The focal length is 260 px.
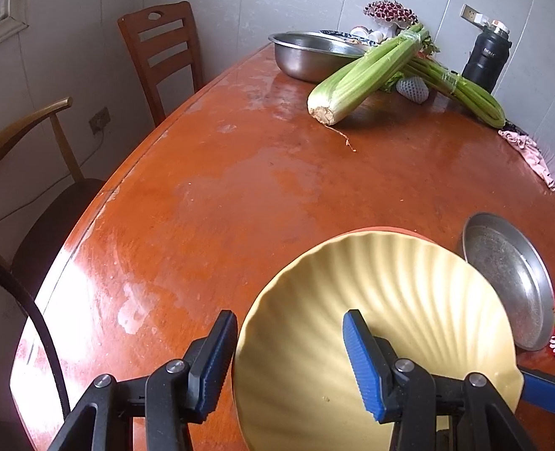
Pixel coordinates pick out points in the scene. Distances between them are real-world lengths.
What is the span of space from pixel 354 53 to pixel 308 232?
0.387 m

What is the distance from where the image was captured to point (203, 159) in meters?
0.220

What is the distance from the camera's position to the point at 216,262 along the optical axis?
157mm

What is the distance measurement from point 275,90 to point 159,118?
2.179 feet

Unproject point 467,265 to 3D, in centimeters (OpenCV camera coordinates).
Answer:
(11.3, 2.1, 12.2)

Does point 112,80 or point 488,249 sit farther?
point 112,80

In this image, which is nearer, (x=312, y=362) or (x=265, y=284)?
(x=312, y=362)

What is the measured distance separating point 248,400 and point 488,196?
0.337m

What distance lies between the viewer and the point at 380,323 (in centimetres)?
12.3

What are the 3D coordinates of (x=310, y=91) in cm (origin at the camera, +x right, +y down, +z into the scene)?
(4.5, -20.1, 34.5)

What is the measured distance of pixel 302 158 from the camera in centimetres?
23.1

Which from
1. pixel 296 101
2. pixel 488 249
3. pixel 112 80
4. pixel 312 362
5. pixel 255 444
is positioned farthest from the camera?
pixel 112 80

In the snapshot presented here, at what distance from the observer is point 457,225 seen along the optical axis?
20.1 cm

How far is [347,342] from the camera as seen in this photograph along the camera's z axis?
0.335 feet

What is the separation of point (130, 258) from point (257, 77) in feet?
1.124

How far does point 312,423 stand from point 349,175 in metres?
0.195

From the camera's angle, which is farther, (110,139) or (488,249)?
(110,139)

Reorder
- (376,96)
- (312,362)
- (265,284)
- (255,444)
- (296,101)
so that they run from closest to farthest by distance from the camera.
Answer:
(255,444) → (312,362) → (265,284) → (296,101) → (376,96)

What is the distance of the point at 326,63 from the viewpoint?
1.052 feet

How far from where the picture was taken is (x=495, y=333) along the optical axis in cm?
9.7

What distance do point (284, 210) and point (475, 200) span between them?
22.6 cm

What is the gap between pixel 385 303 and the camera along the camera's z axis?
5.06 inches

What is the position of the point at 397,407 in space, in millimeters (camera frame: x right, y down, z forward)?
(34, 52, 55)
